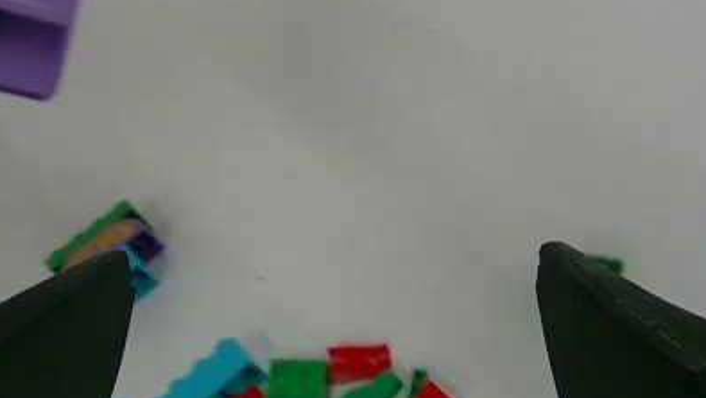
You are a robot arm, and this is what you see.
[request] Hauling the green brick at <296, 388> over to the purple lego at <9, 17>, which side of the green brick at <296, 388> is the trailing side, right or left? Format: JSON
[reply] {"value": "right"}
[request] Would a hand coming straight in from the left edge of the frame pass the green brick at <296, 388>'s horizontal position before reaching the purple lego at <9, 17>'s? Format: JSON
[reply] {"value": "no"}
